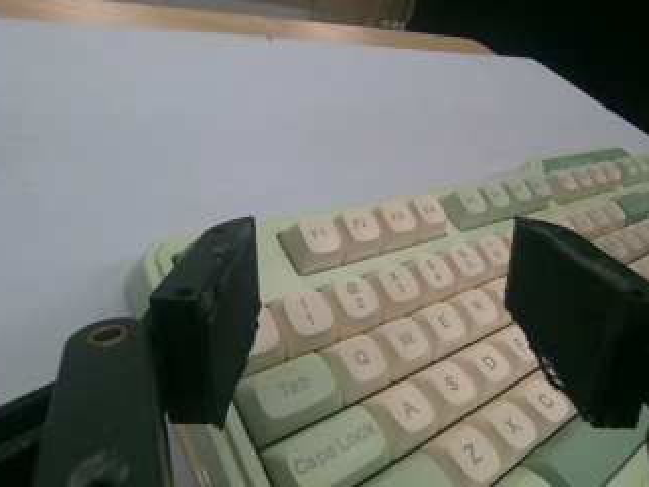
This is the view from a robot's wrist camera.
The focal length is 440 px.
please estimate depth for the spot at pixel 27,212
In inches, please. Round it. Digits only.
7
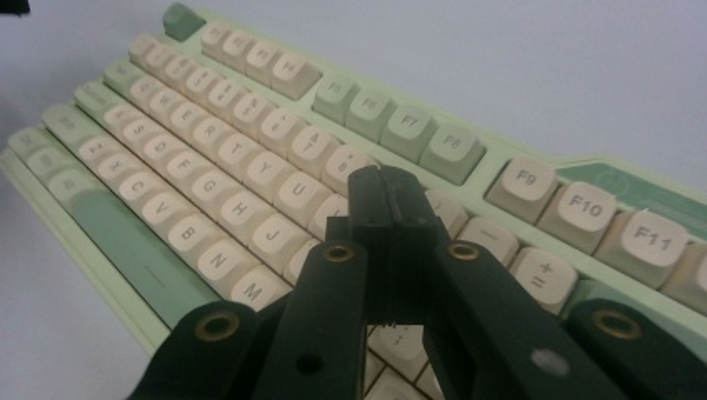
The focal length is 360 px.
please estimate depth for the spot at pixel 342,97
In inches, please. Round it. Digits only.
6
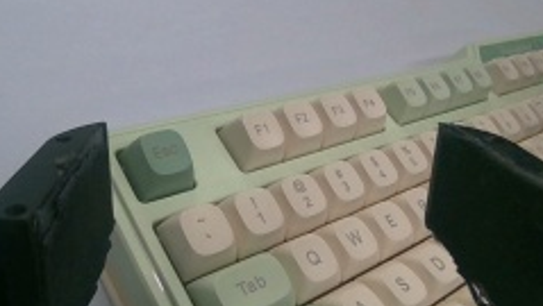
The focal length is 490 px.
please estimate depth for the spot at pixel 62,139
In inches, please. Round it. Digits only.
4
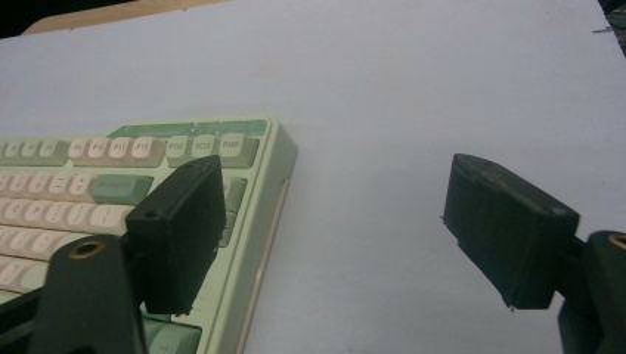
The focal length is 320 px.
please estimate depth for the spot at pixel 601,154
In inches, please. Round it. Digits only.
6
